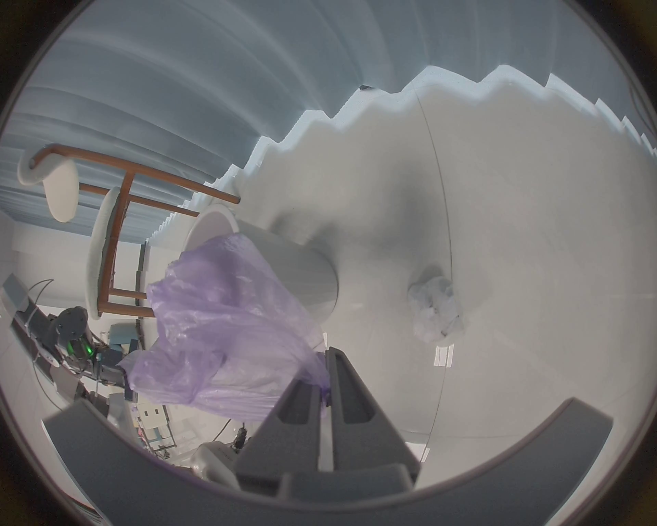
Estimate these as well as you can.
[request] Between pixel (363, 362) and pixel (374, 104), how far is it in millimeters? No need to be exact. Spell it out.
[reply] Six hundred nine millimetres
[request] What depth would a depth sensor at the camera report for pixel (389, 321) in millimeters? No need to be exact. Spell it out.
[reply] Three hundred two millimetres
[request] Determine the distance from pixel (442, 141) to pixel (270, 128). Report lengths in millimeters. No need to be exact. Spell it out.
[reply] Four hundred sixty-two millimetres
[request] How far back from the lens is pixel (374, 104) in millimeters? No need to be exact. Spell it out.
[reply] Three hundred fifty-three millimetres
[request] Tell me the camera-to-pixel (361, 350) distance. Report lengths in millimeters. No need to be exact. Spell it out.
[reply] Three hundred twenty-two millimetres
